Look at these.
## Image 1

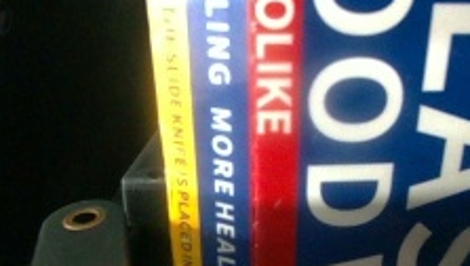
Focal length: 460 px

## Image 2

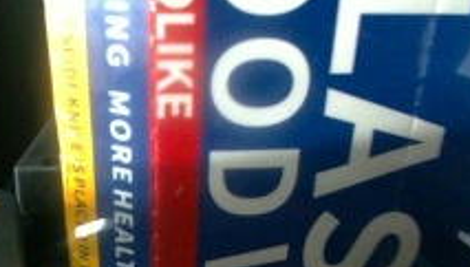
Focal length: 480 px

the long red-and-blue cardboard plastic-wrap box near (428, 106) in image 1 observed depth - 57 mm
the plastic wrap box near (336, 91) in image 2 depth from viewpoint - 61 mm
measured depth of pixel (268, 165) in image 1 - 62 mm
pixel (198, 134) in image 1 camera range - 62 mm
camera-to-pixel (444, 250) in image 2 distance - 74 mm
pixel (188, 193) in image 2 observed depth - 65 mm
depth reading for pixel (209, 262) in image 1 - 70 mm
